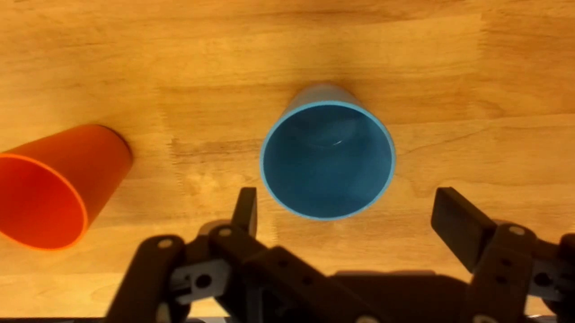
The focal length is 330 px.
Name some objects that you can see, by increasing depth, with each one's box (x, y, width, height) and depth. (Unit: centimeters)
blue plastic cup: [260, 84, 135, 136]; 26.3 cm
orange plastic cup: [0, 125, 132, 125]; 27.7 cm

